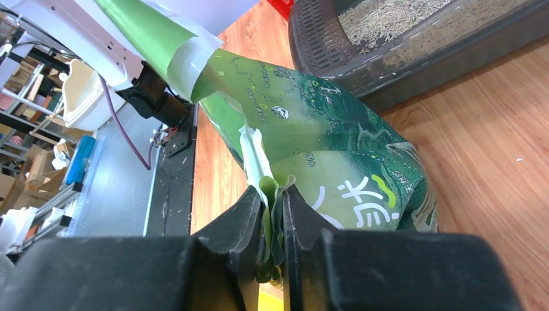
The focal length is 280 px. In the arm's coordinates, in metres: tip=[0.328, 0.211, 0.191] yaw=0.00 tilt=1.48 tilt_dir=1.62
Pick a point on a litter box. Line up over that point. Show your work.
Litter box: at (388, 59)
Spot straight below the gripper: (366, 256)
Gap right in the image ≈ 0.078 m
Gap up in the image ≈ 0.153 m
Image right, in the arm's axes = (cos(yaw), sin(yaw)) = (cos(0.00), sin(0.00)) = (1.000, 0.000)
Image up, in the arm's axes = (-sin(yaw), cos(yaw)) = (0.000, 1.000)
Move = gap right × image right + gap up × image up = 0.078 × (1.000, 0.000) + 0.153 × (0.000, 1.000) = (0.078, 0.153) m
Target = tip + move = (0.328, 0.211) + (0.078, 0.153) = (0.406, 0.364) m
Length of the move = √(0.078² + 0.153²) = 0.172 m
Lined up before moving (within 0.02 m)? 0.172 ≥ 0.02, so no
